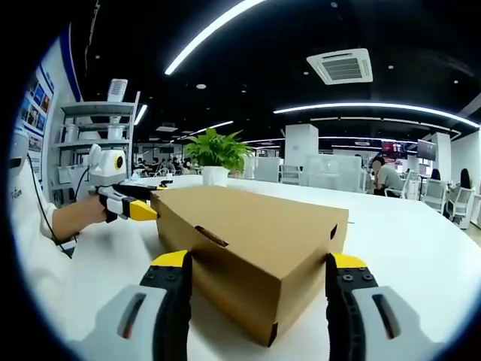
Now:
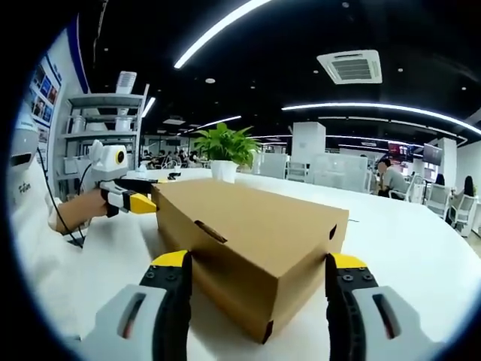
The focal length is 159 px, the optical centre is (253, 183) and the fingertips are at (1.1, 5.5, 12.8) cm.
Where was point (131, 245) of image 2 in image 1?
[130, 253]
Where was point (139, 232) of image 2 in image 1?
[139, 240]
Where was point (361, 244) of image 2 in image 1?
[361, 243]
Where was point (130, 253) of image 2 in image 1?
[129, 260]
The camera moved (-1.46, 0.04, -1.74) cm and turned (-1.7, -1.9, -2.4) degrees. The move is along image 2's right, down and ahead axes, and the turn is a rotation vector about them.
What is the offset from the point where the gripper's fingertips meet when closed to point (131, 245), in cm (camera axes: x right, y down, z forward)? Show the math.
Match in image 1: (130, 253)
Lens distortion: too large to triangulate
Depth by eye ≈ 19.4 cm
Right of the camera ≈ -20.8 cm
Down from the camera ≈ 10.6 cm
Offset = (right, down, depth) - fingertips = (-20.8, 10.6, 19.4) - (1.1, 5.5, 12.8) = (-21.9, 5.1, 6.6) cm
Would closing now pinch that exact spot? no
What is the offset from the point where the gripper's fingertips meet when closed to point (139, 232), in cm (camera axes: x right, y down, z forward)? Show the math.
Match in image 1: (139, 240)
Lens distortion: too large to triangulate
Depth by eye ≈ 24.5 cm
Right of the camera ≈ -22.7 cm
Down from the camera ≈ 9.8 cm
Offset = (right, down, depth) - fingertips = (-22.7, 9.8, 24.5) - (1.1, 5.5, 12.8) = (-23.8, 4.3, 11.7) cm
Would closing now pinch that exact spot? no
